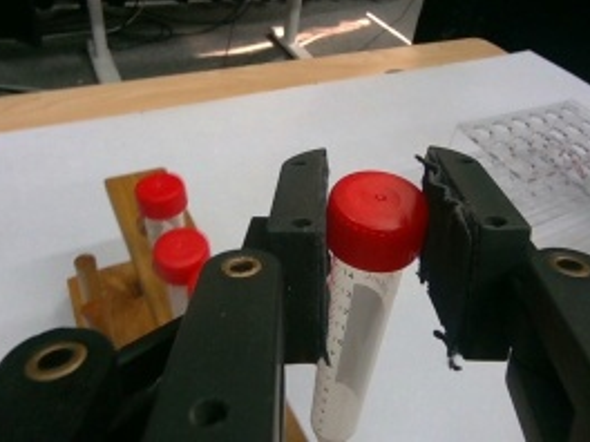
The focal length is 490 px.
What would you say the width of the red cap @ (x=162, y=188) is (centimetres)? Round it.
It measures about 2 centimetres.

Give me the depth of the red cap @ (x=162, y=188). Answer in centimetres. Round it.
21 centimetres or so.

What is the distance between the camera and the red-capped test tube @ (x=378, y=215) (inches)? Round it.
The red-capped test tube @ (x=378, y=215) sits about 4 inches away.

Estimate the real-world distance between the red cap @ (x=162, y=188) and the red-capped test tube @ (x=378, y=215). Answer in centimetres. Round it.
I get 14 centimetres.

